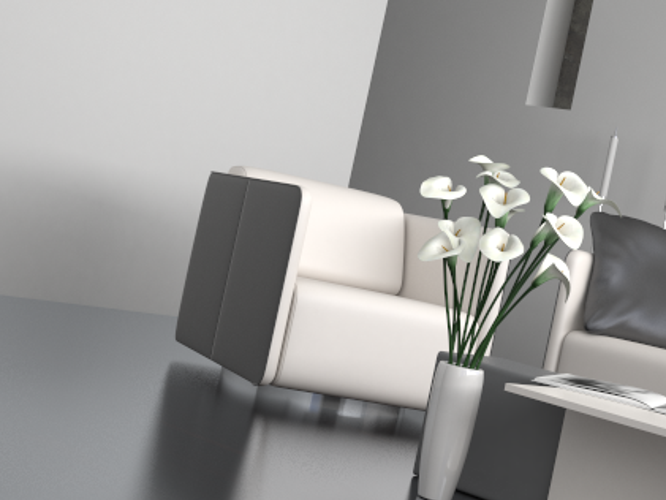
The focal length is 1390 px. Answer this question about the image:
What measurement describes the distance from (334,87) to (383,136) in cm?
195

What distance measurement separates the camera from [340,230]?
4862 mm

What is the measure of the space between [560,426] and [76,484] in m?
1.21

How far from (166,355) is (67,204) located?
124 centimetres

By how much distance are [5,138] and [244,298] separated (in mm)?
1667

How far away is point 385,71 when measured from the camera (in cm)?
890

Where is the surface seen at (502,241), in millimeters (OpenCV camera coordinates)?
(360, -20, 2990)

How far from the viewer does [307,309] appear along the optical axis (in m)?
4.18

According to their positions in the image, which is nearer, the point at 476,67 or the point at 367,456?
the point at 367,456

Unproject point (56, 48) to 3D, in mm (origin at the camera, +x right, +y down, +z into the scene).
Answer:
(-1136, -828, 5644)

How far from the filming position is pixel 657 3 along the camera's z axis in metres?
7.70

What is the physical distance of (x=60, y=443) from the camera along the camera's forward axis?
9.62ft

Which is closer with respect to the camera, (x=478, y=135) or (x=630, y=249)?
(x=630, y=249)

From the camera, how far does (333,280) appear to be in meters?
4.83

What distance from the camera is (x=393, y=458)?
3.71 meters

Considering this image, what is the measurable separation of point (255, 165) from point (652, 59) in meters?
2.46

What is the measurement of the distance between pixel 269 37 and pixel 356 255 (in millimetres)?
1990

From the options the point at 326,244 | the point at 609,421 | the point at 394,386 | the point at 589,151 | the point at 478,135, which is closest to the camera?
the point at 609,421

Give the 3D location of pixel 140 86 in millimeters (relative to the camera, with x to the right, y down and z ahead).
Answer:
(-840, -713, 6005)

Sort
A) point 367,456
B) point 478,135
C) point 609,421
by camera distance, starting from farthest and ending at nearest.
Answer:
point 478,135 → point 367,456 → point 609,421

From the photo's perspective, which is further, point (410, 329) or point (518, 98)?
point (518, 98)

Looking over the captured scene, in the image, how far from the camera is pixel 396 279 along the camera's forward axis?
4928mm

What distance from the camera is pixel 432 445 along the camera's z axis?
3214 mm
